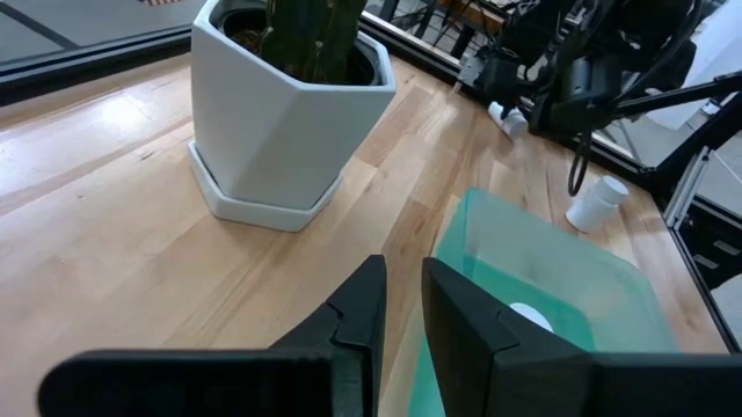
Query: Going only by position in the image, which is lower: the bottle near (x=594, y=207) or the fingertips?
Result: The fingertips.
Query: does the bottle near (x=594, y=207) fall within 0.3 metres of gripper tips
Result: Nope.
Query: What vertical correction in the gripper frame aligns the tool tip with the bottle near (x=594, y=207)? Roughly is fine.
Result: Down: 0.10 metres.
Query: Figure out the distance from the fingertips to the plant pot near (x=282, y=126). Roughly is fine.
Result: 0.15 metres.
